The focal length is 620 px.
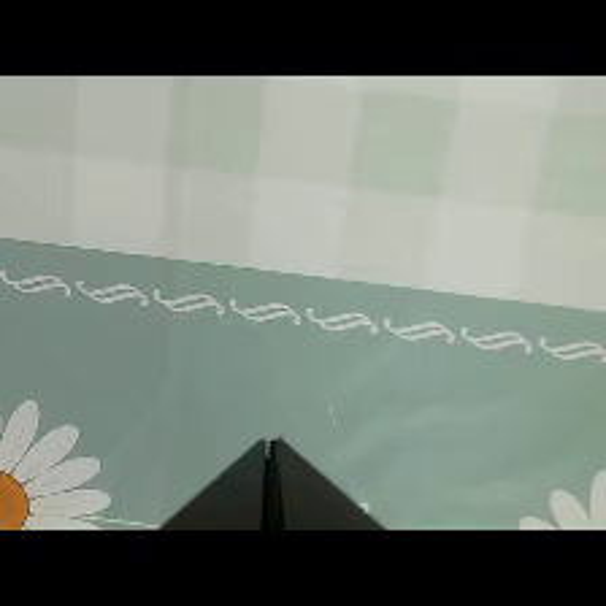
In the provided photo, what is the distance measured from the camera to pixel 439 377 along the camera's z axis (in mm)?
301

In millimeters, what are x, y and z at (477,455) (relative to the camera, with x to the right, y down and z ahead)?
(107, 60, 310)

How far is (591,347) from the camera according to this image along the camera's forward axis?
0.966 feet

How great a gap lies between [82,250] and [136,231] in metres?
0.03

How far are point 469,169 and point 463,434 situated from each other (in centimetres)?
12.7

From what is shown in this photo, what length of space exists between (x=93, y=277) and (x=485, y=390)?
0.20m

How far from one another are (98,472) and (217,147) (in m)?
0.17

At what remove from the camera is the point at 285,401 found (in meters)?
0.31

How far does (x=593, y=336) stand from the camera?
0.29 m

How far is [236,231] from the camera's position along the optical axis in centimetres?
28.8

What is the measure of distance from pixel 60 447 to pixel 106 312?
75mm

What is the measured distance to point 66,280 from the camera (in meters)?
0.30

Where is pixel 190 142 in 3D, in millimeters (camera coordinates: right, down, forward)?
(-32, -87, 278)

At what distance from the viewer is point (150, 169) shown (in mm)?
282

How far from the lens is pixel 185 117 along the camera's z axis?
0.905 feet

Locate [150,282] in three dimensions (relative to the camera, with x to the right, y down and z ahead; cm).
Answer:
(-5.4, -2.6, 29.5)

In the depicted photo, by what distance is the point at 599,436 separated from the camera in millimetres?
305

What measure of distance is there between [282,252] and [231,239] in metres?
0.03
